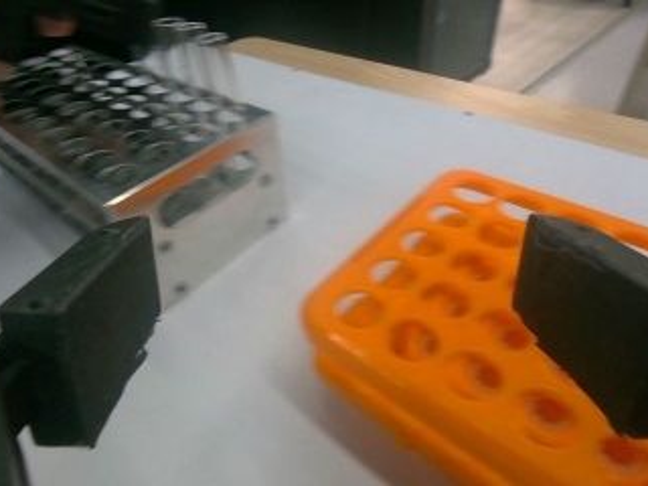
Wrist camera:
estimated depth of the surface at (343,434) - 17.8cm
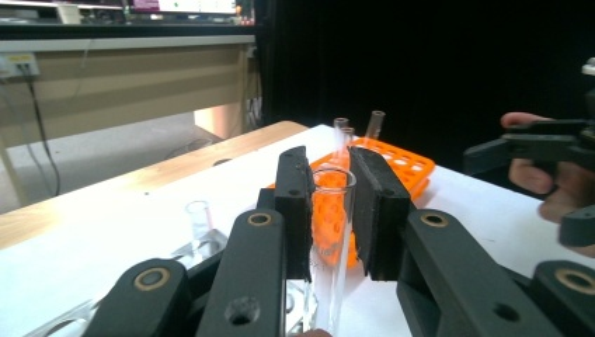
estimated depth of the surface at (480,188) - 47.3cm
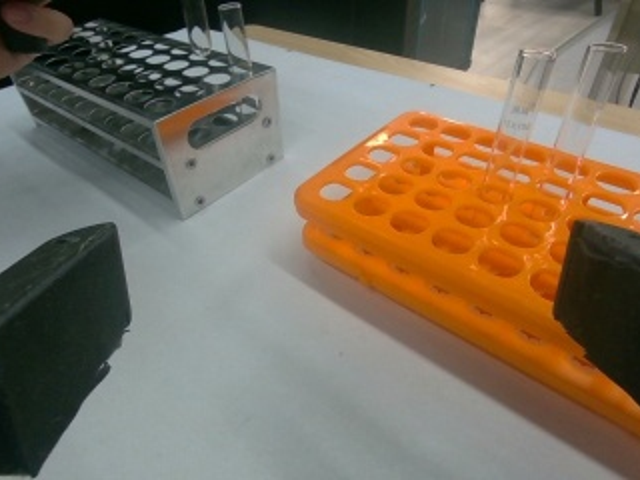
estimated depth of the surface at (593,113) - 19.6cm
